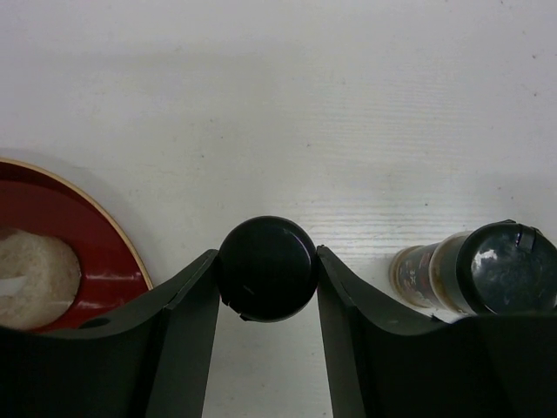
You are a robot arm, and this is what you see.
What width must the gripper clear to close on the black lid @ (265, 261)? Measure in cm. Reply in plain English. To grasp the black lid @ (265, 261), the gripper must open about 3.7cm.
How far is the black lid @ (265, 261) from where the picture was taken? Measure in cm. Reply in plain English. The depth at the black lid @ (265, 261) is 13.1cm.
